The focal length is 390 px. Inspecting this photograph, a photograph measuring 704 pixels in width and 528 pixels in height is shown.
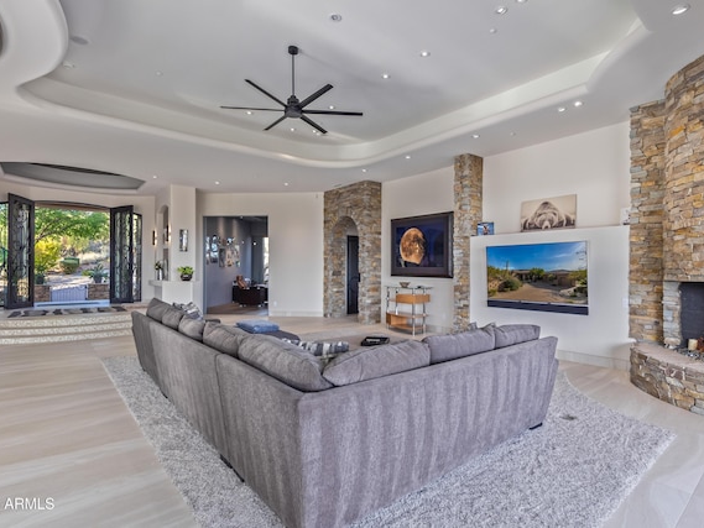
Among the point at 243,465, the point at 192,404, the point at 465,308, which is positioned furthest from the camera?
the point at 465,308

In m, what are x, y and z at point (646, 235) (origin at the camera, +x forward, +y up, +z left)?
(4.72, 0.35, -3.63)

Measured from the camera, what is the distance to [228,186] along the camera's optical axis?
9.42 meters

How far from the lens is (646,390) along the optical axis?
4.07 meters

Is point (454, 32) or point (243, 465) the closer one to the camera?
point (243, 465)

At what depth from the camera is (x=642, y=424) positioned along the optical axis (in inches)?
127

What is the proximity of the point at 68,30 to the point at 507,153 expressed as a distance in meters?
6.04

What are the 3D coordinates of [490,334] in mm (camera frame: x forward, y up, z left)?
(2828, -516, -1013)

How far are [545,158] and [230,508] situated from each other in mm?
6146

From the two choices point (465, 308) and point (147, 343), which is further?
point (465, 308)

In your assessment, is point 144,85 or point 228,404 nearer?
point 228,404

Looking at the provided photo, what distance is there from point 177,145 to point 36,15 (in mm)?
3023

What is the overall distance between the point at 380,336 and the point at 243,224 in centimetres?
930

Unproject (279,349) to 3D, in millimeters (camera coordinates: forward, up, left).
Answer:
(2172, -473, 403)

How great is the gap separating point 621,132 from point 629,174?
597 millimetres

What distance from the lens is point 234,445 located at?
2.37 m

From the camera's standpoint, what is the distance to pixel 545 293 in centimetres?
567

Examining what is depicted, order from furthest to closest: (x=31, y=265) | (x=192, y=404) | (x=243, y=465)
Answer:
1. (x=31, y=265)
2. (x=192, y=404)
3. (x=243, y=465)

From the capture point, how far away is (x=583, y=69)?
15.0 ft

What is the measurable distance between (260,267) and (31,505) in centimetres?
1168

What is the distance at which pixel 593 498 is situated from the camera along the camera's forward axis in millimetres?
2189

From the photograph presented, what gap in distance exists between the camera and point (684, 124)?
12.9 ft

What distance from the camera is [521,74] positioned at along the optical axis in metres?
4.90
